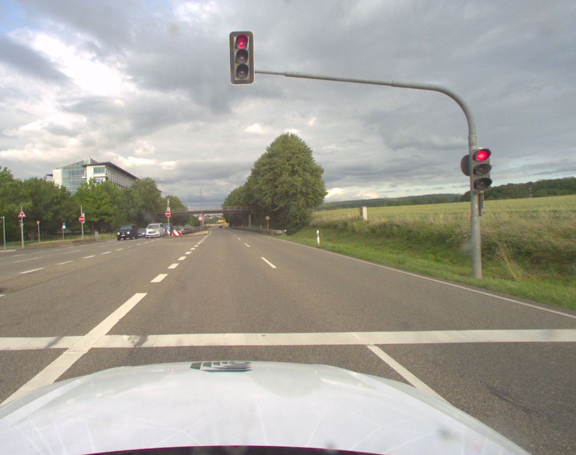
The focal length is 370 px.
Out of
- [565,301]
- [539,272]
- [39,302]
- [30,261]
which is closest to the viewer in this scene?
[39,302]

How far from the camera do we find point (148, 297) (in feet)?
24.0

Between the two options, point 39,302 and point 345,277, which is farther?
point 345,277

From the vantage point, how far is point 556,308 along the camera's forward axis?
7.27m

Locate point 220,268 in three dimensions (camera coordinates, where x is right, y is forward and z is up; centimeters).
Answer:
(-233, 1232, -138)

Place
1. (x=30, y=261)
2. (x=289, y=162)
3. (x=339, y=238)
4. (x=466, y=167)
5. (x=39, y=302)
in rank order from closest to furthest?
1. (x=39, y=302)
2. (x=466, y=167)
3. (x=30, y=261)
4. (x=339, y=238)
5. (x=289, y=162)

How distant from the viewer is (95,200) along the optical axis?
240 feet

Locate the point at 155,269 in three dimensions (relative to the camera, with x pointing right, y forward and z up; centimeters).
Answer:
(-455, 1207, -143)

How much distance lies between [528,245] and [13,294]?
15078 mm

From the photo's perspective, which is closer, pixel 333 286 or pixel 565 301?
pixel 565 301

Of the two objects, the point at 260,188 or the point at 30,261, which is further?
the point at 260,188

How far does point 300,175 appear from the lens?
49.3 m

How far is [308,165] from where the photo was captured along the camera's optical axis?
5073 centimetres

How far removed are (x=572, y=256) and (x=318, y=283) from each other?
306 inches

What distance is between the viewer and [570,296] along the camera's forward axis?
806 cm

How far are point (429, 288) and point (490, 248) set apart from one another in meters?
7.87

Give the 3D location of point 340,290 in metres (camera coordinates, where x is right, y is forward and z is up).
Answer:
(1.09, 8.67, -1.38)

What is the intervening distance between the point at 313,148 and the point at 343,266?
4217 centimetres

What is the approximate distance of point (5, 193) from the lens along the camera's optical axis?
141ft

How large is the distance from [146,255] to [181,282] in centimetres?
960

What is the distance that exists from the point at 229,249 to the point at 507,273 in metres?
13.8

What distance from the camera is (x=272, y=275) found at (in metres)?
10.9

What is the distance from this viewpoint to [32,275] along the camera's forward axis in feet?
35.0
